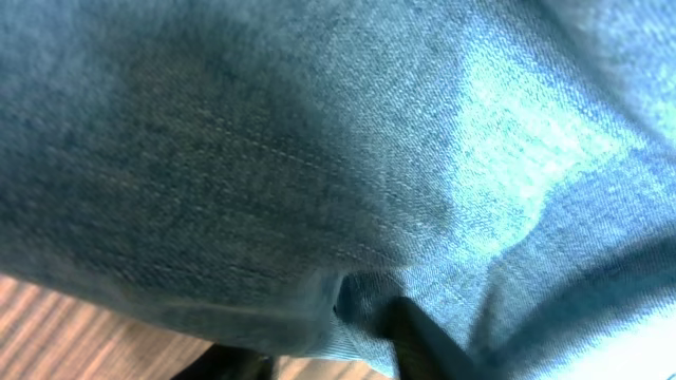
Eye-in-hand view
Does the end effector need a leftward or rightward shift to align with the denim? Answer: left
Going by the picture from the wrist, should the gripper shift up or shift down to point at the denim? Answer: up
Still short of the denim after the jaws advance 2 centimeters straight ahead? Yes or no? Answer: no
